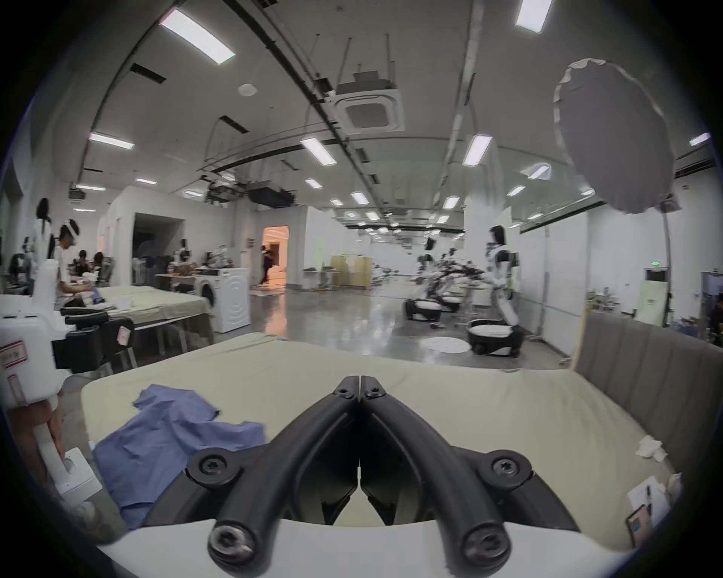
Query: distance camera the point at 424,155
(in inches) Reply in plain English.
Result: The z-distance from the camera to the point at 424,155 is 242.9 in.
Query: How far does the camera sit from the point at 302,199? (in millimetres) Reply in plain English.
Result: From the lens, the point at 302,199 is about 8428 mm away.
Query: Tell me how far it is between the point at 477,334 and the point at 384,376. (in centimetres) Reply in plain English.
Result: The vector from the point at 477,334 to the point at 384,376 has a length of 182.5 cm.
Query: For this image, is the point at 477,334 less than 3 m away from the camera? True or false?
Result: True
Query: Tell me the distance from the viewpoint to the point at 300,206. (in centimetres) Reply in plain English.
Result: From the lens, the point at 300,206 is about 714.7 cm away.
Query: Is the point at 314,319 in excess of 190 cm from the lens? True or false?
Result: True
